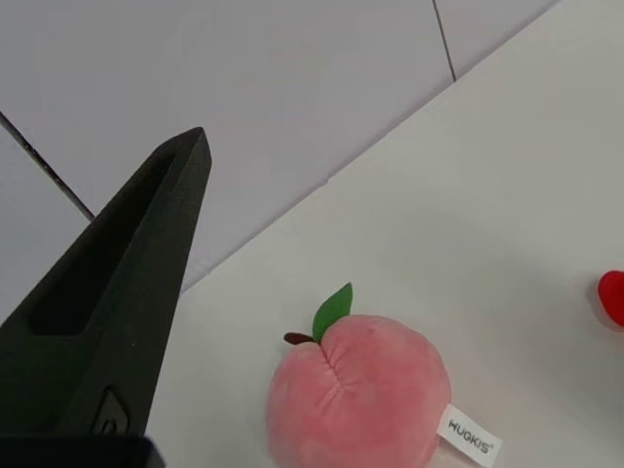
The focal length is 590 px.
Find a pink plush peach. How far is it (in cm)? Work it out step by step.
Position in the image: (360, 393)
Opposite edges: (277, 369), (439, 418)
Size in the image = √((439 - 277)² + (418 - 369)²) = 169 px
Real size ≈ 10.8 cm
Distance from the camera = focal length × real size / size in the image = 590 × 10.8 / 169 = 37.7 cm
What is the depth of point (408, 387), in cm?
36.8
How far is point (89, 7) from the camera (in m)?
0.442
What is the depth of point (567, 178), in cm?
55.4
